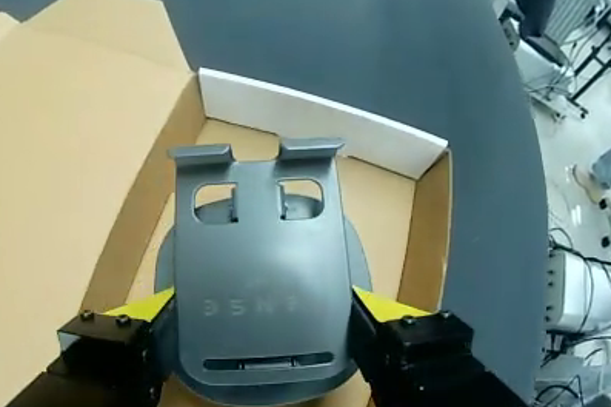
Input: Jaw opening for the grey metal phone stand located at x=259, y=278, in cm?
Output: Around 6.2 cm across.
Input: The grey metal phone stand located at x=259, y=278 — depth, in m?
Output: It's about 0.106 m away.
